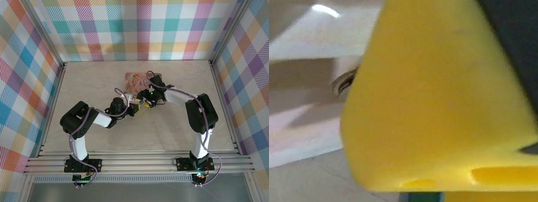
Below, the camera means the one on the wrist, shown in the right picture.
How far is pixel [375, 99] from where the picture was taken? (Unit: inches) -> 2.4 in
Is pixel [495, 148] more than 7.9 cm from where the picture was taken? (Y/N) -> N
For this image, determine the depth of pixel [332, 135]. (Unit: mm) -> 158 mm
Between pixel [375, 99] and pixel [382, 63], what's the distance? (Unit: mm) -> 6 mm
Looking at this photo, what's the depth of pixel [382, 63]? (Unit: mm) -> 60 mm
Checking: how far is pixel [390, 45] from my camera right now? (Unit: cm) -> 5.8 cm
